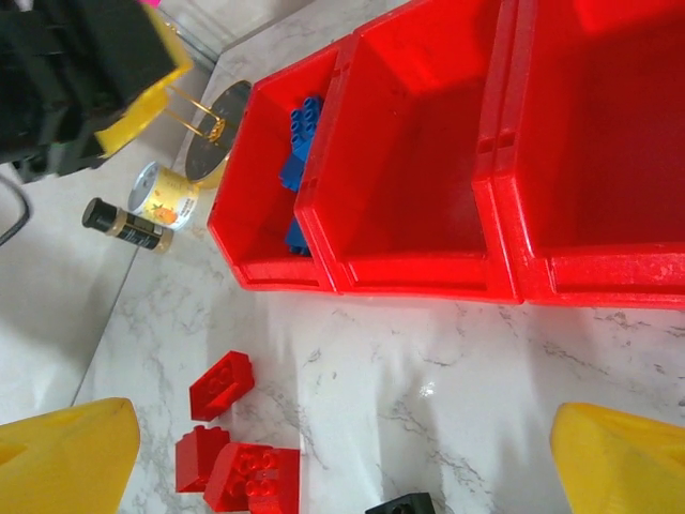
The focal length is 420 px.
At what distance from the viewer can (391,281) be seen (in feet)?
0.828

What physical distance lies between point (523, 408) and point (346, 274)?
124 millimetres

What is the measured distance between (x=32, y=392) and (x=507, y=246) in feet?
2.418

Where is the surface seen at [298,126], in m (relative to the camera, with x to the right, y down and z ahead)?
(-0.036, -0.109, 0.343)

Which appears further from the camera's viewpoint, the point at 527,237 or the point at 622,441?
the point at 527,237

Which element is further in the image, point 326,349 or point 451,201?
point 326,349

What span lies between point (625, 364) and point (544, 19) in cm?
16.5

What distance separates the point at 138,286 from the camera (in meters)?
0.605

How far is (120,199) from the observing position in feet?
2.319

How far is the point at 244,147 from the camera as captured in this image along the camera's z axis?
361 millimetres

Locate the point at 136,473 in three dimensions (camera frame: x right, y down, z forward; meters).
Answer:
(-0.213, 0.220, 0.431)

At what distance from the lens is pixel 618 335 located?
0.636 feet

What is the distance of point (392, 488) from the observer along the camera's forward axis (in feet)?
0.792

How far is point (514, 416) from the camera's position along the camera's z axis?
21.2 cm

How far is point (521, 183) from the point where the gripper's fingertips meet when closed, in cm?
13.0

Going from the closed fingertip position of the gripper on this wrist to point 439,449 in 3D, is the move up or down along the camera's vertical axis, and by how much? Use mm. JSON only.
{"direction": "down", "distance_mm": 68}

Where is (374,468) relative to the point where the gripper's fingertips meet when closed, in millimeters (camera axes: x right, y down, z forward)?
(19, 90, 161)

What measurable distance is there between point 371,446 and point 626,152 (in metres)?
0.219

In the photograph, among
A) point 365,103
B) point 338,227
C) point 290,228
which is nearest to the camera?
point 338,227

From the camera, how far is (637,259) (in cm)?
16.1

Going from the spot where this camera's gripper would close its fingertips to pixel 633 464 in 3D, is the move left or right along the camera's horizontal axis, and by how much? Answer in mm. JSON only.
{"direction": "right", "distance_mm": 47}

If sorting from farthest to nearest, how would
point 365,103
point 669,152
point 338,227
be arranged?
point 365,103
point 338,227
point 669,152

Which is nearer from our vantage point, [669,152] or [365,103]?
[669,152]

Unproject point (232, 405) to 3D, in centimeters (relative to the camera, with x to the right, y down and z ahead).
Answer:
(-9.5, 12.6, 36.6)

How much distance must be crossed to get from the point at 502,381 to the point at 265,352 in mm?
205

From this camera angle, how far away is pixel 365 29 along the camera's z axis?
0.931ft

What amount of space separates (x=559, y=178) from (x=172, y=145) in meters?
0.708
